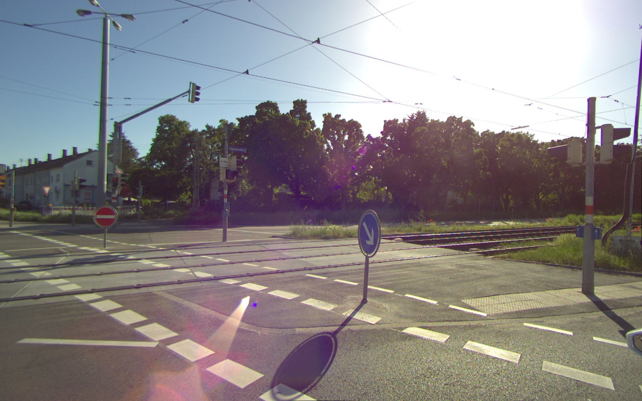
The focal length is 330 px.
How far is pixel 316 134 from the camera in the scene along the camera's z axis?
3258cm

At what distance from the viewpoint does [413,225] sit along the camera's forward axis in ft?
56.4

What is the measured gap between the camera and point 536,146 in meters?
48.2

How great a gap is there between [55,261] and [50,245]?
149 inches

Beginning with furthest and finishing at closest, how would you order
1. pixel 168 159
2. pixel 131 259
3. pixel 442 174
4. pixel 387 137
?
pixel 168 159, pixel 387 137, pixel 442 174, pixel 131 259

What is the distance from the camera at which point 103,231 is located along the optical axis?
15316 mm

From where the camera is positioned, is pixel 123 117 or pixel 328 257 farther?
pixel 123 117

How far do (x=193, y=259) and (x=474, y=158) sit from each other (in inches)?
1457

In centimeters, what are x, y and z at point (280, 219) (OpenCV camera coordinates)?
(-371, 139, 2846)

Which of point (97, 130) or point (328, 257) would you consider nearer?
point (328, 257)

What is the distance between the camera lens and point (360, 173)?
149 feet

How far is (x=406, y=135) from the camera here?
161 feet

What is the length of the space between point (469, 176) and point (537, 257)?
39129 mm

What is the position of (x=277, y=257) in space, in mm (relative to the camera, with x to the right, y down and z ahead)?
(-1162, 1317, 8316)

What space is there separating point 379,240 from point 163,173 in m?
33.8

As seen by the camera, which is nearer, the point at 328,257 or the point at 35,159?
the point at 328,257

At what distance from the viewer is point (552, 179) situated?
53890 millimetres

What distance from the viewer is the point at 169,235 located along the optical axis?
44.9 feet

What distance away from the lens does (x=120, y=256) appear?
8.21 meters

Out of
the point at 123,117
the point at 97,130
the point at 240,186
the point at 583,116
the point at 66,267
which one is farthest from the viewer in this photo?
the point at 240,186

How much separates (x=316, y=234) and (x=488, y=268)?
7.36m

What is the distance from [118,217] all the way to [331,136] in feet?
124

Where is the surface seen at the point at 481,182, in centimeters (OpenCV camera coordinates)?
(2422, -305, 5037)
